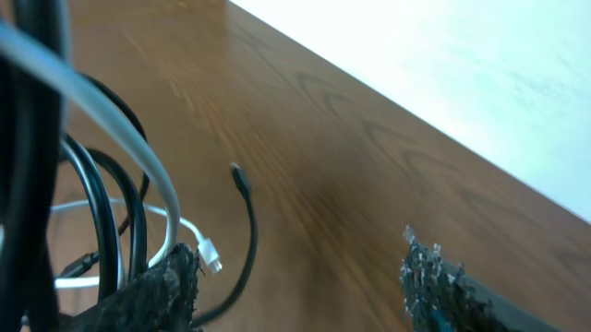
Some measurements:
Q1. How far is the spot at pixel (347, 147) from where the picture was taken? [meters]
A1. 0.513

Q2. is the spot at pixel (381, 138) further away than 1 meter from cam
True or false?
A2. False.

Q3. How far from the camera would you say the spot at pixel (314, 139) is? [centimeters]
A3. 52.0

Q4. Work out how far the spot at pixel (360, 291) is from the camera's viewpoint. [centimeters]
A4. 34.4

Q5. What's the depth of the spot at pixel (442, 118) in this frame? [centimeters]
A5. 54.6

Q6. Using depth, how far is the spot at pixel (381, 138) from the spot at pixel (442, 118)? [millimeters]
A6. 124

